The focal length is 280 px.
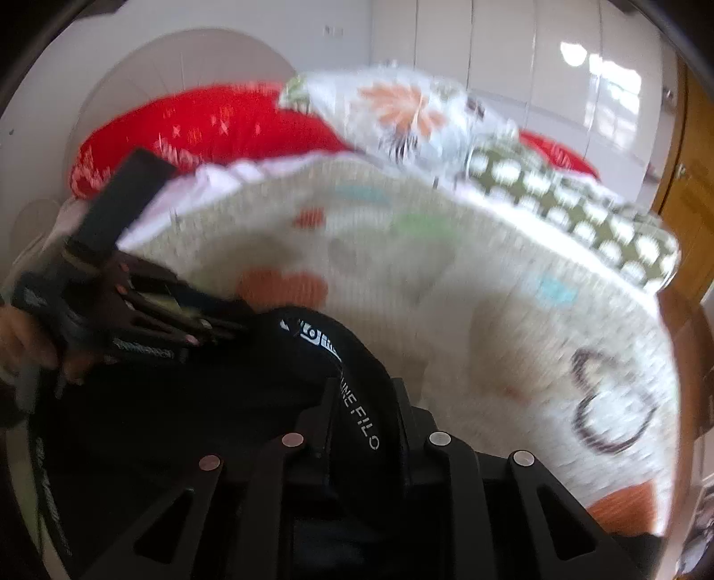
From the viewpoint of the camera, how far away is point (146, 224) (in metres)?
0.35

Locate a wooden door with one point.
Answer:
(692,179)

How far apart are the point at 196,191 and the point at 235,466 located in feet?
1.89

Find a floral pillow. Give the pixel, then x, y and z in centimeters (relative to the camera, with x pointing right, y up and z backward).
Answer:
(402, 112), at (8.2, 38.8, -41.3)

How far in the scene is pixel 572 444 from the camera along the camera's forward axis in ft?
0.44

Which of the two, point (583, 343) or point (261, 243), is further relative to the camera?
point (261, 243)

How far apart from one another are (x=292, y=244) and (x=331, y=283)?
0.08m

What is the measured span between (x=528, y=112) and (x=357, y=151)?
1.52 m

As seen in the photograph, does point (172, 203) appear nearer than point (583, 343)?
No

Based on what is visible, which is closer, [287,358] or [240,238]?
[287,358]

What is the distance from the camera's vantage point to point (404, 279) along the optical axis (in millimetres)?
249

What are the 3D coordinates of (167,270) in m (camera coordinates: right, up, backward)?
(-0.149, 0.036, -0.175)

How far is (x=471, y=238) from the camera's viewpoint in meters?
0.30

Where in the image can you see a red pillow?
(210,125)

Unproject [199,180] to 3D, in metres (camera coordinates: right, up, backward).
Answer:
(-0.358, 0.304, -0.487)

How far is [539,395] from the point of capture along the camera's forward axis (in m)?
0.16

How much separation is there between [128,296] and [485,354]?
24.0 cm

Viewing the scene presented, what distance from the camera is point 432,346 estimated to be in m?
0.20

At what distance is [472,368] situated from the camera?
0.613 feet

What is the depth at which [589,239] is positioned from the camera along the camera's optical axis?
29.0cm
